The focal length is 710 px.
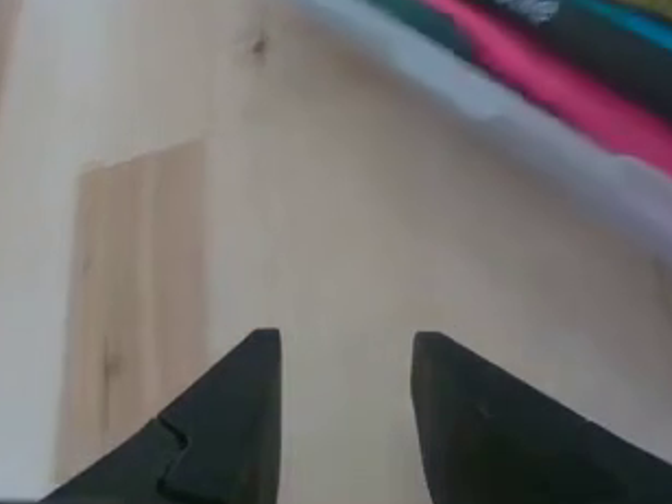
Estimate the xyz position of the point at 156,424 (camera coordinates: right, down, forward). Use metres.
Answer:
(-0.019, 0.018, 0.073)

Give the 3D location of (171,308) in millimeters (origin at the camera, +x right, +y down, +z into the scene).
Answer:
(-39, 13, 165)

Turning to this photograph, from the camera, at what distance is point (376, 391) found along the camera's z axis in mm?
143

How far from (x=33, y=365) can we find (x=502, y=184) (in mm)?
119

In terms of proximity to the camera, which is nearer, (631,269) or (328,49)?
(631,269)

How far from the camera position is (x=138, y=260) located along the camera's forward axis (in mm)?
174

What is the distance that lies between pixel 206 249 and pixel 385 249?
4.4cm

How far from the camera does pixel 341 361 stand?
14.8 cm

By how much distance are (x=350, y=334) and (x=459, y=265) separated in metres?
0.027

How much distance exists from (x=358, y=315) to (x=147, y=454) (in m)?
0.088

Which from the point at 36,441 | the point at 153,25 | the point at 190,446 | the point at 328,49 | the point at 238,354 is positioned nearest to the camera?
the point at 190,446

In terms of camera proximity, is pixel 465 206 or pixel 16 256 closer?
pixel 465 206

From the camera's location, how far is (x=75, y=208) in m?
0.188

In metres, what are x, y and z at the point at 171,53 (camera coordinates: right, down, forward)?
(-0.048, -0.058, 0.202)

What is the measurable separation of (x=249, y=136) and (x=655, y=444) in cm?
11.3

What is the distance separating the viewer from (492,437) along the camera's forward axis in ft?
0.251

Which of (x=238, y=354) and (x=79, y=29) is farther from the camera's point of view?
(x=79, y=29)

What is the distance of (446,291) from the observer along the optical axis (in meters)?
0.148

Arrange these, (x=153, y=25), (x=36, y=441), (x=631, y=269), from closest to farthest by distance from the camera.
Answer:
(x=631, y=269) < (x=36, y=441) < (x=153, y=25)

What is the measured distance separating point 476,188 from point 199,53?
92 mm

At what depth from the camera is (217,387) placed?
0.083 metres

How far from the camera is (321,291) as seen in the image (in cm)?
15.6

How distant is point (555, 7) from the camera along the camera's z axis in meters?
0.126
